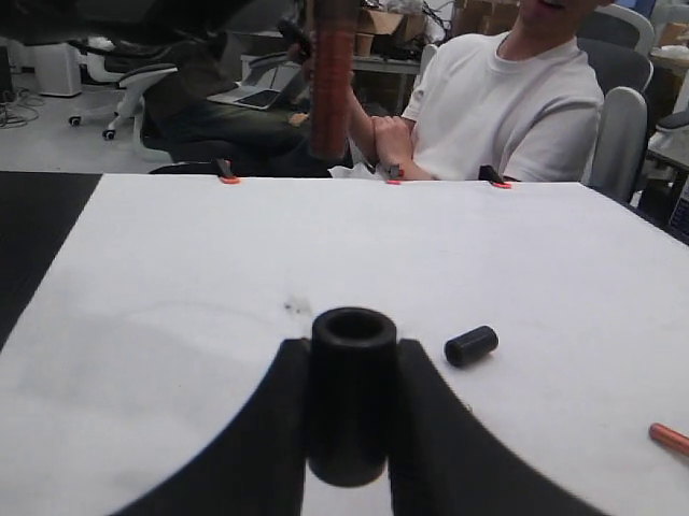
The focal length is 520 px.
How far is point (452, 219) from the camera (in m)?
0.540
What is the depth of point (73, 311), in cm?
34.5
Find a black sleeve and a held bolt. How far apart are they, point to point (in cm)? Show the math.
Black sleeve: at (352, 390), depth ≈ 10.4 cm
Held bolt: at (332, 75), depth ≈ 10.4 cm
Offset across the image ≈ 6.3 cm
Depth offset = 10.4 − 10.4 = 0.0 cm
Distance = √(offset across the image² + depth offset²) = √(6.3² + 0.0²) = 6.3 cm
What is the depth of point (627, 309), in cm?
41.3
